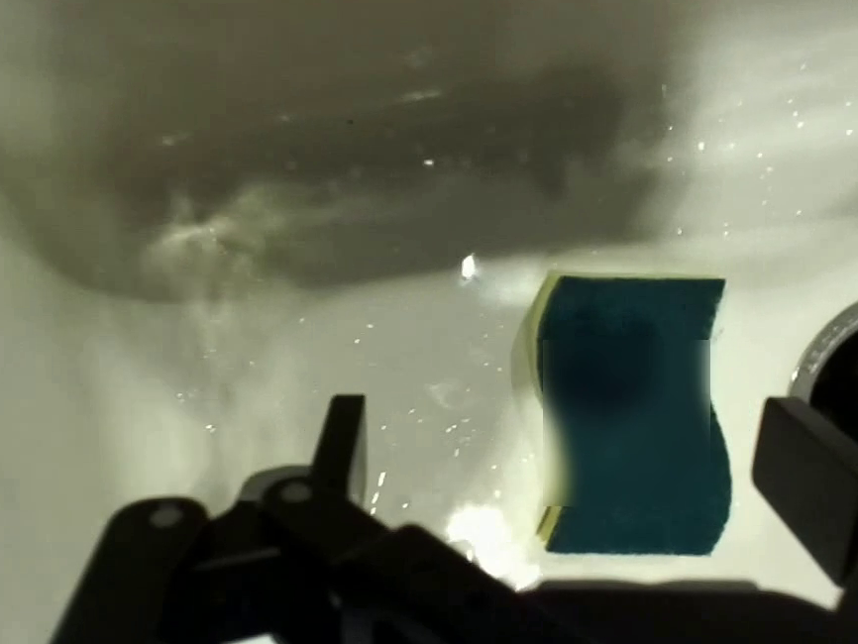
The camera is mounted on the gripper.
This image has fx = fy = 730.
Figure out the length of the sponge. (in mm) Roughly is fine. About 122 millimeters.
Across, is the sponge bigger than 200 millimeters? No.
Can you tell how far the sponge is from the camera (mm)? Roughly is fine. About 303 millimeters.
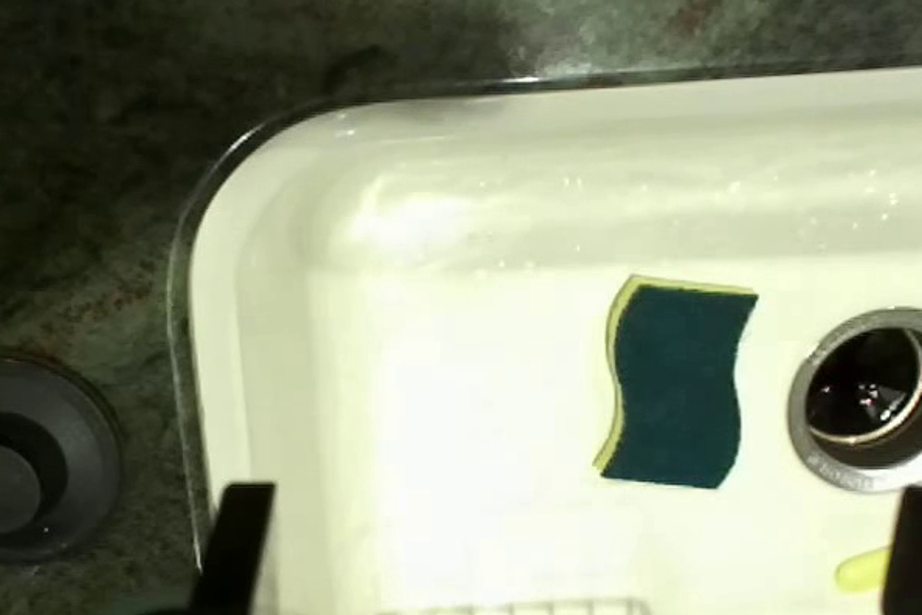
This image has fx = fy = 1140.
Can you tell how far the drain seen at (890, 377) is from the camera (mm)? Roughly is fine. About 661 millimeters.
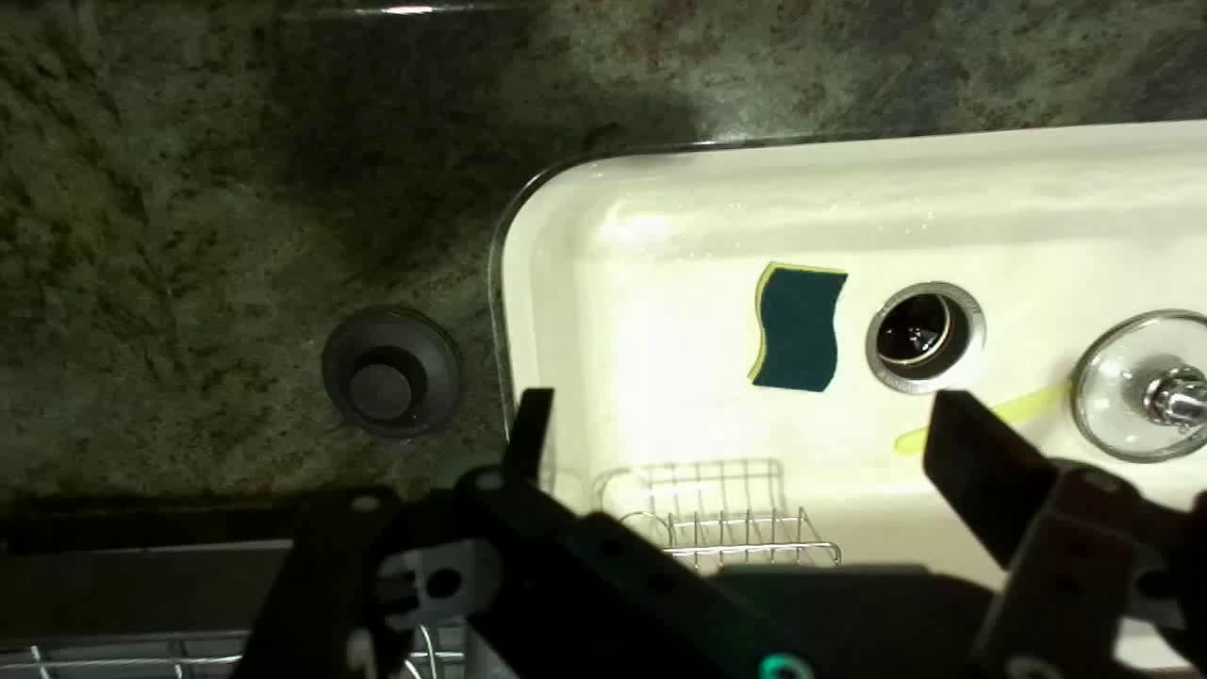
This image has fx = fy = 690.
Can you tell how far the drain seen at (928, 323) is from the camera (mm)? Roughly is fine. About 661 millimeters.
